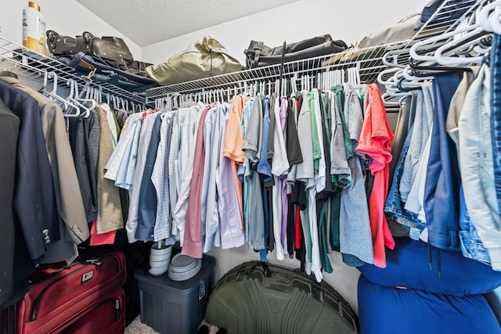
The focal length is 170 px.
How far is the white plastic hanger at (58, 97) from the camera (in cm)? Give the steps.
Edges: (44, 70), (75, 116)
Real size ~ 30.2 cm
Apparent size = sqrt((75 - 44)**2 + (116 - 70)**2) = 55 px
Depth = focal length * real size / apparent size = 170 * 30.2 / 55 = 93.3 cm
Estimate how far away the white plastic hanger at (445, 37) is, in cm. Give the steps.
Edges: (409, 53), (483, 29)
Real size ~ 21.9 cm
Apparent size = sqrt((483 - 409)**2 + (53 - 29)**2) = 78 px
Depth = focal length * real size / apparent size = 170 * 21.9 / 78 = 47.7 cm
